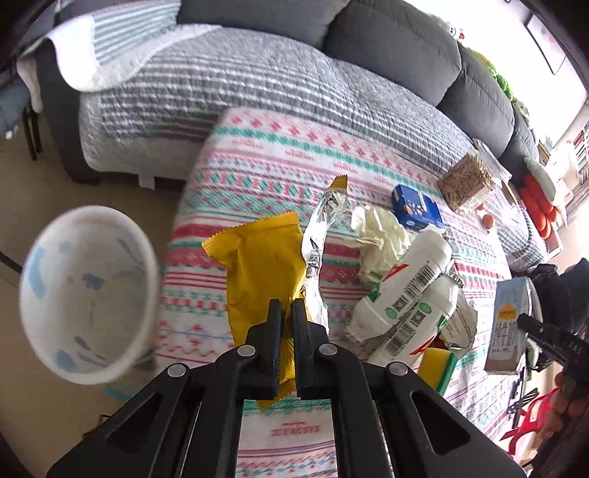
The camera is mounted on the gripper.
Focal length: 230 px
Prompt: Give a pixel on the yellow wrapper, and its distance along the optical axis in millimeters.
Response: column 263, row 265, 117 millimeters

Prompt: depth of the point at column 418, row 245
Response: 164 millimeters

